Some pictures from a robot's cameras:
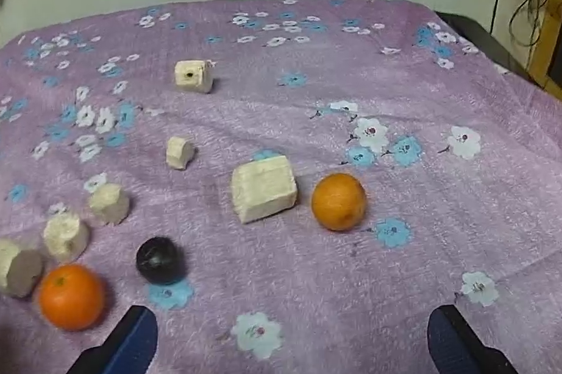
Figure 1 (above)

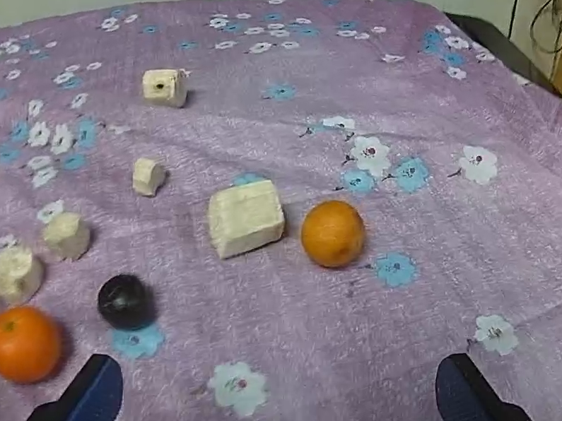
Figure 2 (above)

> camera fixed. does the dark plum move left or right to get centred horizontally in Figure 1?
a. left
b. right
b
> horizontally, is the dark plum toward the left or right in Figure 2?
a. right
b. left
b
